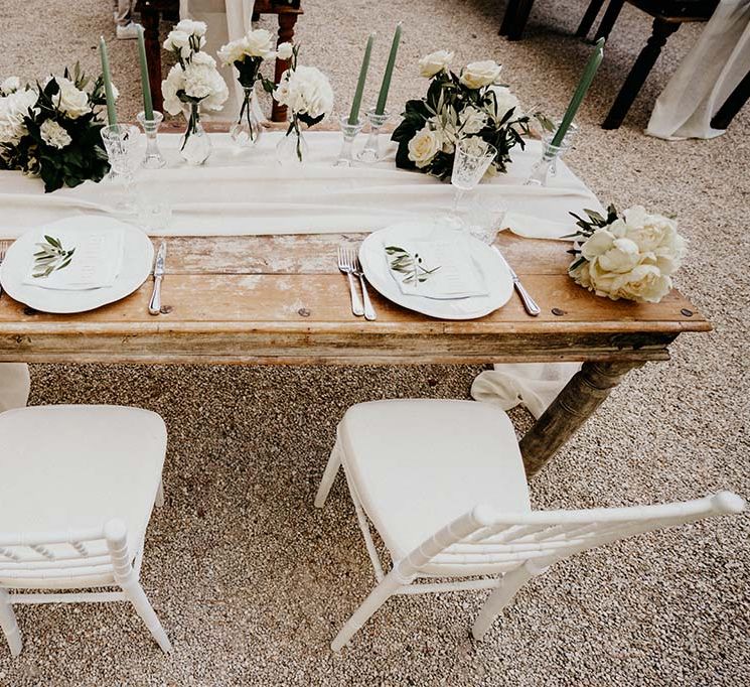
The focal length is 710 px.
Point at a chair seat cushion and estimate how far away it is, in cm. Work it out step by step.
Location: (429, 464)
Edges: (344, 464), (521, 464)
Apparent size = 521 - 344 = 177 px
Actual size: about 34.8 cm
Distance from the camera = focal length * actual size / apparent size = 710 * 34.8 / 177 = 139.6 cm
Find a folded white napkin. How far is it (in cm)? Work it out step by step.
Location: (84, 261)
Edges: (24, 283), (122, 246)
Apparent size = sqrt((122 - 24)^2 + (283 - 246)^2) = 105 px
Actual size: about 19.1 cm
Distance from the camera = focal length * actual size / apparent size = 710 * 19.1 / 105 = 129.2 cm
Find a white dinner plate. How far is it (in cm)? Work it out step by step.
Location: (432, 304)
Edges: (359, 250), (510, 294)
Apparent size = sqrt((510 - 359)^2 + (294 - 250)^2) = 157 px
Actual size: about 30.8 cm
Distance from the camera = focal length * actual size / apparent size = 710 * 30.8 / 157 = 139.3 cm
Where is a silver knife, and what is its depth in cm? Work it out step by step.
Location: (157, 280)
Edges: (153, 314), (163, 241)
Apparent size = sqrt((163 - 153)^2 + (314 - 241)^2) = 74 px
Actual size: about 13.4 cm
Distance from the camera = focal length * actual size / apparent size = 710 * 13.4 / 74 = 128.6 cm
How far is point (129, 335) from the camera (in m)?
1.231
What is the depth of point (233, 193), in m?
1.562
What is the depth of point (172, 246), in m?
1.394
